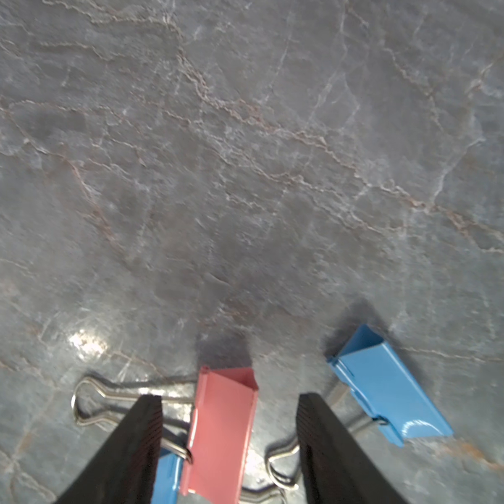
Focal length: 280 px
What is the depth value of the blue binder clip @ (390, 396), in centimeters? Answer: Maybe 12.6 centimeters.
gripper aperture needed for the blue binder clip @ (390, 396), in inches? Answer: Around 1.0 inches across.
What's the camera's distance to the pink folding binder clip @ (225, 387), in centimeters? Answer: Roughly 11.9 centimeters from the viewpoint.
